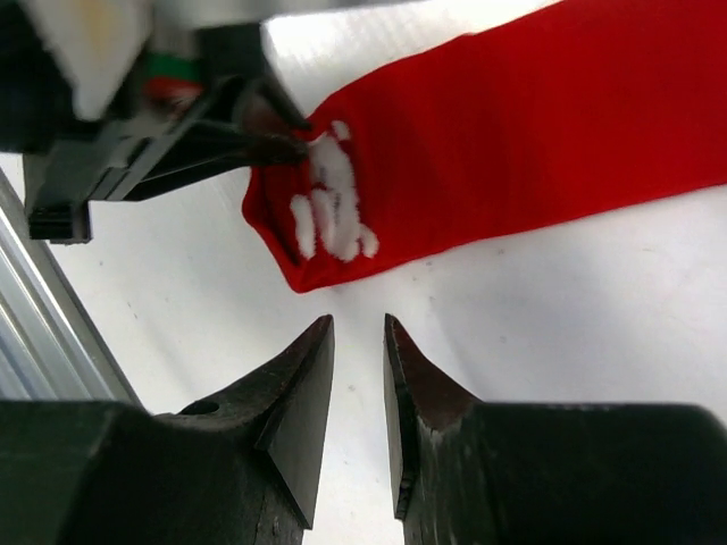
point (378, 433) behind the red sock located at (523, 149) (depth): 5.4 centimeters
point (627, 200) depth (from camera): 17.2 centimeters
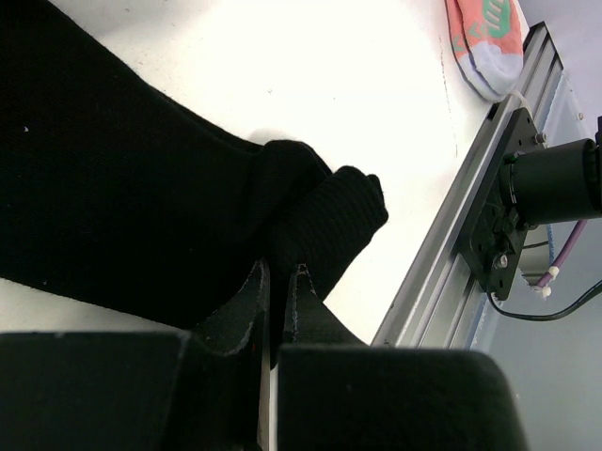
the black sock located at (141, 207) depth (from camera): 13.2 centimeters
